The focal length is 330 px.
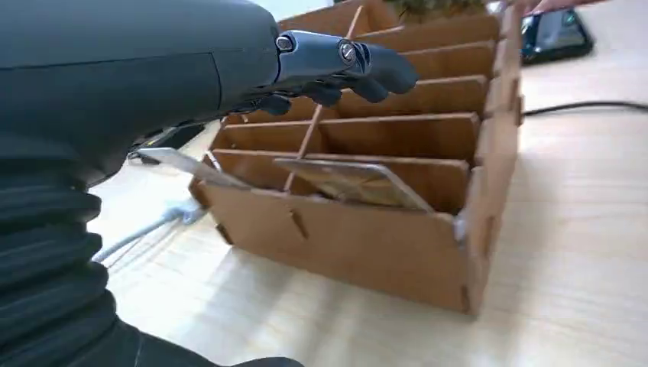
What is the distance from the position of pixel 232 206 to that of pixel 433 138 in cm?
13.0

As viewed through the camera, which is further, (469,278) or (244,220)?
(244,220)

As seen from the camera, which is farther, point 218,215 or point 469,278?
point 218,215

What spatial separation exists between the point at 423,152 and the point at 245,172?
0.115 metres

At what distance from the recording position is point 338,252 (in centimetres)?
17.8

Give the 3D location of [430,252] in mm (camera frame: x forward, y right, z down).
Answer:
(138, 43, 29)

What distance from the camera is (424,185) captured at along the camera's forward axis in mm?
145

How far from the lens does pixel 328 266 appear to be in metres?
0.196

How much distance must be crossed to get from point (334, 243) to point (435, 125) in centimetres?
7.8

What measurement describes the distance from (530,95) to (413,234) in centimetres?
24.4

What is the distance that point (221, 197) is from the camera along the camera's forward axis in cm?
20.9

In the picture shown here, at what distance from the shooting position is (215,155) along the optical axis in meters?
0.224

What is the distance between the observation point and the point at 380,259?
0.529ft

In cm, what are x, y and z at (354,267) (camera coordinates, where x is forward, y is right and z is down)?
(18.1, 1.4, 4.6)

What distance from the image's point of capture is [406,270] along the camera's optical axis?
0.157m

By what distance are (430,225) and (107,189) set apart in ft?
1.558

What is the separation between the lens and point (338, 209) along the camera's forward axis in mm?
150

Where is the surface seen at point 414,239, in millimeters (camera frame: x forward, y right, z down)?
(137, 36, 23)

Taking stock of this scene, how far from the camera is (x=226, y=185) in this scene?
0.199 metres

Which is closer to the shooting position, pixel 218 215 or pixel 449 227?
pixel 449 227

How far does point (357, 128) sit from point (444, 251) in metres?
0.074
